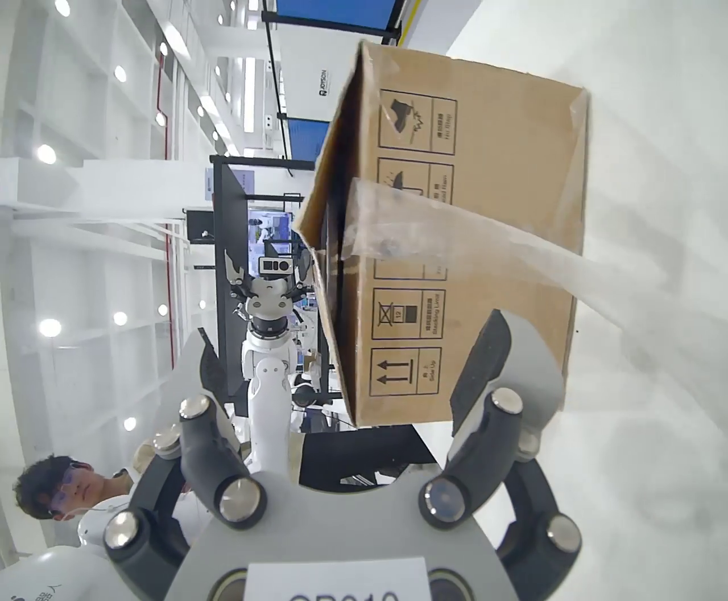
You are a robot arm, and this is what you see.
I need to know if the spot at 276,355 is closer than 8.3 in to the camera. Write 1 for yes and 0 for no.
0

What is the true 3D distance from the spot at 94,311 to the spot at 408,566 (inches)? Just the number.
200.9

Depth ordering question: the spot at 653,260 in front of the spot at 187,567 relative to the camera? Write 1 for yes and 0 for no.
0

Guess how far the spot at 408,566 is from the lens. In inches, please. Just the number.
1.8

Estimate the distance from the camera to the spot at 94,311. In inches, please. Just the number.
144.6

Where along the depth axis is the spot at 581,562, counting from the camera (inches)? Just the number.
7.0

